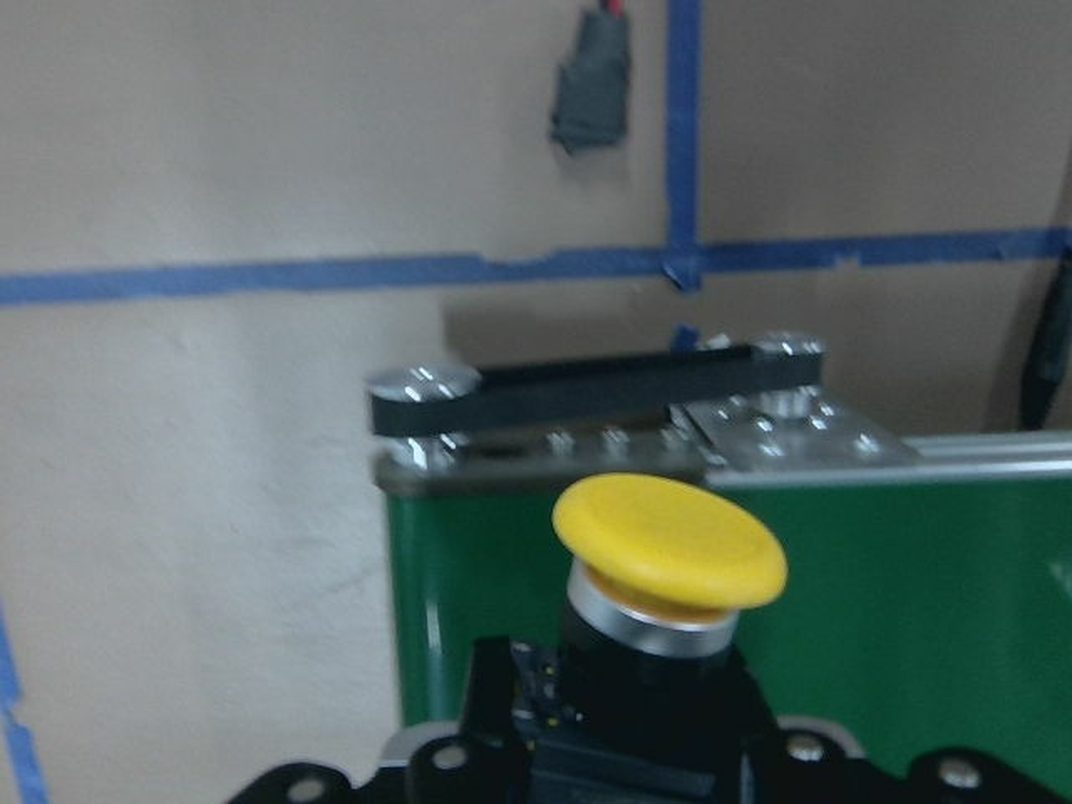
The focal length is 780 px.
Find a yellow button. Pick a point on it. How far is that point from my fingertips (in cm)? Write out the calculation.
Where the fingertips would meet: pixel (600, 683), depth ≈ 16.0 cm
Yellow button: pixel (664, 540), depth ≈ 13.8 cm
Ahead = object depth - fingertip depth = 13.8 - 16.0 = -2.2 cm
Right of the fingertips ≈ 0.9 cm
Down from the fingertips ≈ -3.4 cm
Distance = √(ahead² + right² + down²) = √((-2.2)² + 0.9² + (-3.4)²) = 4.1 cm
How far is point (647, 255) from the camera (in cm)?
24.4
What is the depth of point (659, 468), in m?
0.188
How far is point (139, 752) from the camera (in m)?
0.287
